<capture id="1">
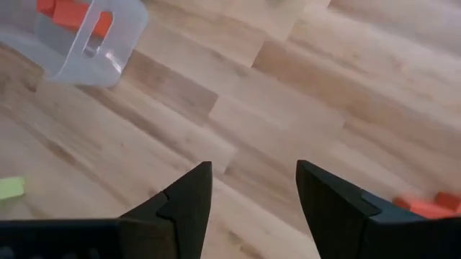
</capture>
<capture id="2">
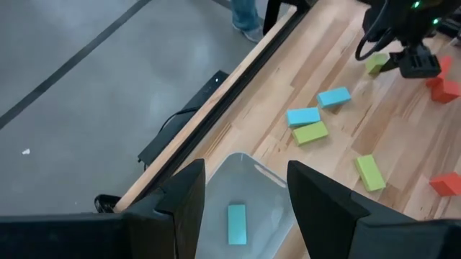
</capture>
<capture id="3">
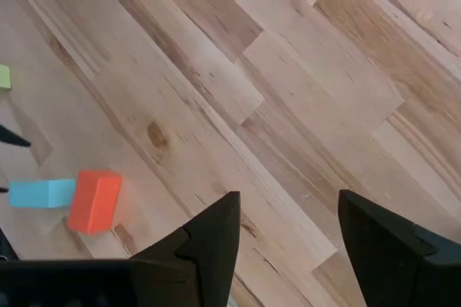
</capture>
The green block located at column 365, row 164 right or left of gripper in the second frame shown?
right
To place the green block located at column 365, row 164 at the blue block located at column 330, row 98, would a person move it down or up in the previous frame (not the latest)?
up
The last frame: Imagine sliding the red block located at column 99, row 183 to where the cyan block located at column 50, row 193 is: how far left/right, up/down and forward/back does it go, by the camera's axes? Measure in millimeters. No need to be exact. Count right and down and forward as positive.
(-63, 13, 15)
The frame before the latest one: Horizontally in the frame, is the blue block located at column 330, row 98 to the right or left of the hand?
right
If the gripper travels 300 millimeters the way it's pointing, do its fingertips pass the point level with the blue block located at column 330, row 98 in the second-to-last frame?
No.
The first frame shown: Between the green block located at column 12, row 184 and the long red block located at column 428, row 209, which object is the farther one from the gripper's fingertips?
green block
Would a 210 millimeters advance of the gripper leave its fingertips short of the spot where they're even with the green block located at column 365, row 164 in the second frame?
Yes.
